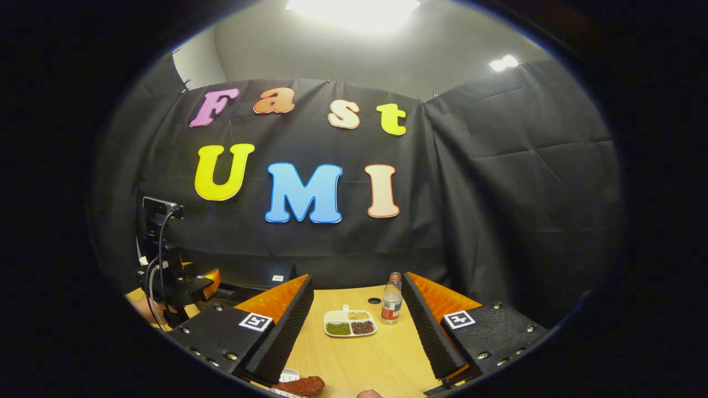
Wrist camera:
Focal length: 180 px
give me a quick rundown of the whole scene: Fisheye view over a light wood table, with black gripper jaws with orange parts and square markers reaching in from both sides. A divided white dish and a bottle sit on the table between the jaws. Behind them is a black curtain with big colourful letters on it, and there's some dark equipment with cables on the left.
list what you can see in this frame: Gripper jaws, a divided white dish with small bits of food in it, a bottle, a small dark disc, colourful letters, a black curtain, dark equipment with cables and a wood table.
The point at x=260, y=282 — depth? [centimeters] Roughly 38.0 centimeters
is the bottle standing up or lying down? standing upright
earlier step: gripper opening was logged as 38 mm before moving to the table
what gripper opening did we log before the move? 38 mm
